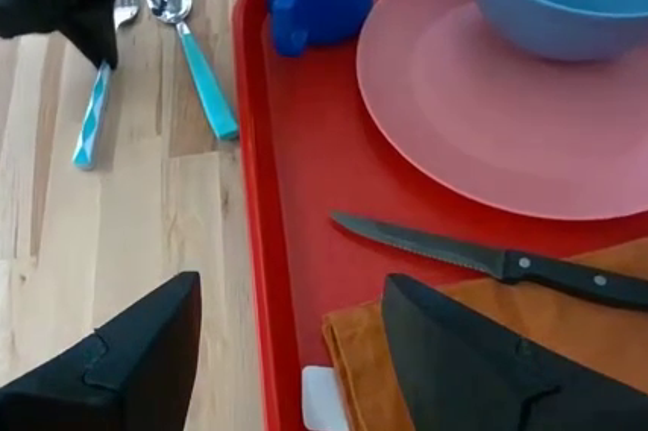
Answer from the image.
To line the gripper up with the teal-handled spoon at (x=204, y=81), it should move 5 cm left and 2 cm up.
